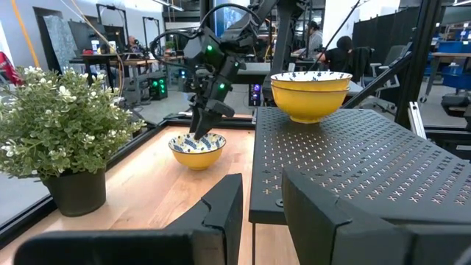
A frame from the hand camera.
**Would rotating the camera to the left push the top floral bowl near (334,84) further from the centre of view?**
yes

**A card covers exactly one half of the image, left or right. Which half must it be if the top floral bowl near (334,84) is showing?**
left

